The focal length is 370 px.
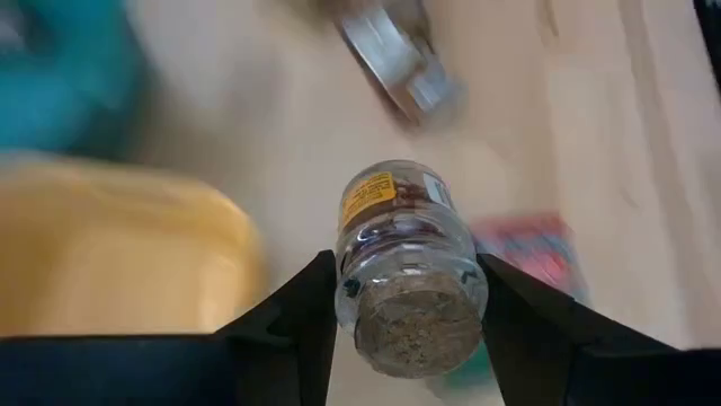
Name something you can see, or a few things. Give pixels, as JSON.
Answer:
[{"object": "clear spice jar", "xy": [408, 254]}]

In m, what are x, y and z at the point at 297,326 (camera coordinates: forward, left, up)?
(0.064, 0.011, -0.021)

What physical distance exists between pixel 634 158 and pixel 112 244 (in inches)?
17.01

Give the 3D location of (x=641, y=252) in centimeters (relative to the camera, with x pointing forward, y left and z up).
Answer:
(30.4, -23.4, -3.7)

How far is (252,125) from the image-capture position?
0.952 ft

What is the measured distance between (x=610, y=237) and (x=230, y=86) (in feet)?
1.115

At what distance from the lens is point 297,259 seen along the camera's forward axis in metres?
0.267

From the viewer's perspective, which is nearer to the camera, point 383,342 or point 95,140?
point 383,342

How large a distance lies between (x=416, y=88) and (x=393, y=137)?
0.042 metres

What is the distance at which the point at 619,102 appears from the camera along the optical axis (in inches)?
13.59

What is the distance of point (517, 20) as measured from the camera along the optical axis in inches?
14.04

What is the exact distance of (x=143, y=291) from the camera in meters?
0.242

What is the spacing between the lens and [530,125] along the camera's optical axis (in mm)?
325

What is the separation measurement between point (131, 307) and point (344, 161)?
0.180 m

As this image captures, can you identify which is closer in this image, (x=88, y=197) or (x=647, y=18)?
(x=88, y=197)

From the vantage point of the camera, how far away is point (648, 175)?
1.069ft

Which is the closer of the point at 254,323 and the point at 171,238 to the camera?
the point at 254,323

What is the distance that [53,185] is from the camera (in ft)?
0.631
